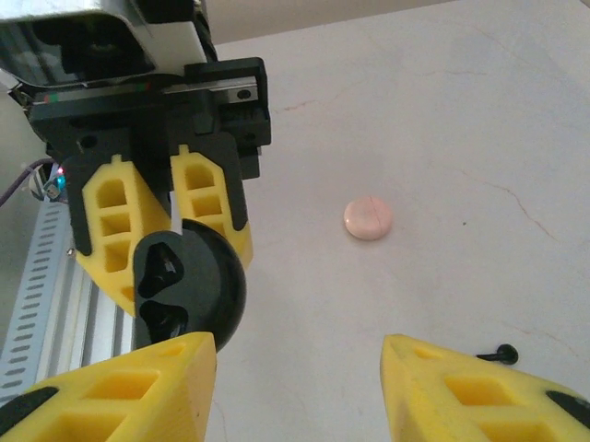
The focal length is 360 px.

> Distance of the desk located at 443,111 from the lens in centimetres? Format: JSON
{"result_cm": 47.3}
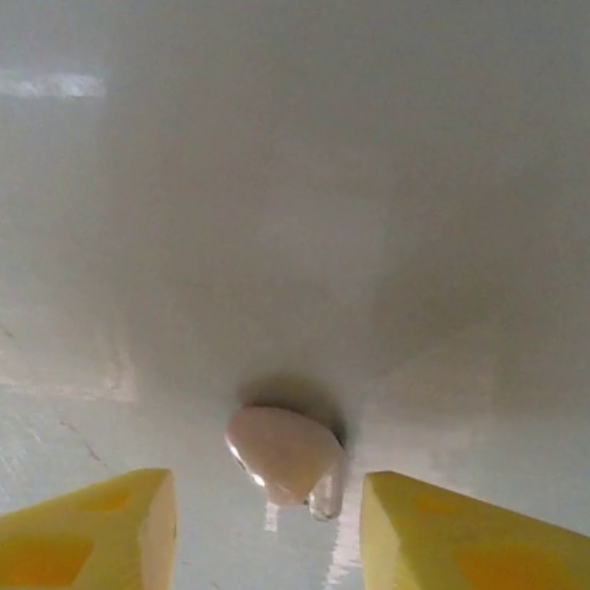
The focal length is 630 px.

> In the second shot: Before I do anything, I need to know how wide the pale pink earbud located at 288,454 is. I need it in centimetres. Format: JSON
{"result_cm": 1.4}
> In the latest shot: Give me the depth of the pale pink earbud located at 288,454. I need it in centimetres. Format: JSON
{"result_cm": 9.5}
